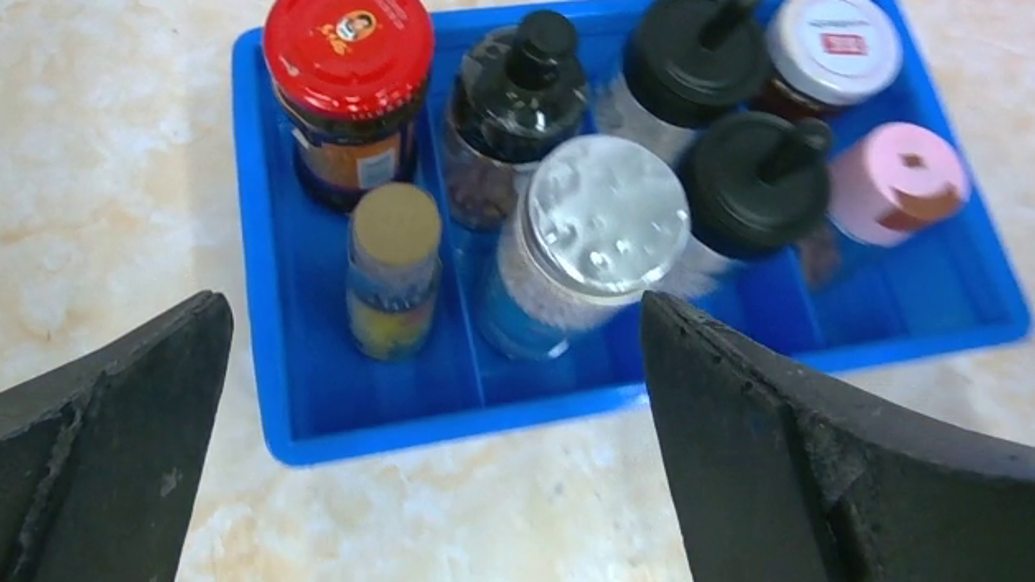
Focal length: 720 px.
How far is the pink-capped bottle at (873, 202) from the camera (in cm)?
32.6
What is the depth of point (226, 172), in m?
0.401
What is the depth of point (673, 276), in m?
0.345
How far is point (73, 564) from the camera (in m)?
0.084
